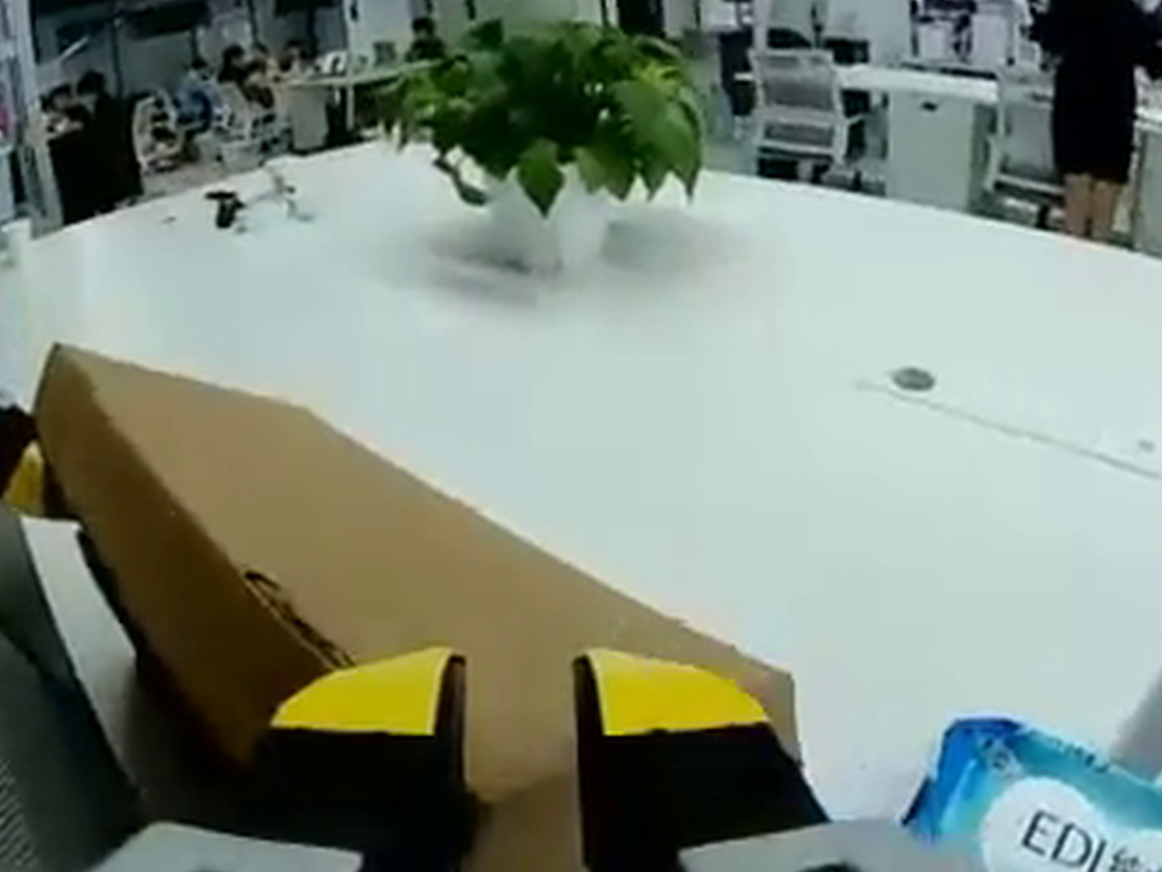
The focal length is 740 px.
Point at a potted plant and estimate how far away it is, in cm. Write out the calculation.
Pixel: (568, 117)
Edge pixels: (480, 24), (616, 198)
Apparent size = sqrt((616 - 480)^2 + (198 - 24)^2) = 221 px
True size: about 24.6 cm
Distance = focal length * true size / apparent size = 740 * 24.6 / 221 = 82.4 cm
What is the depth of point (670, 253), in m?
0.896
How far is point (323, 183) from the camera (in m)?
1.508
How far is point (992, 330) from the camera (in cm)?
61.7
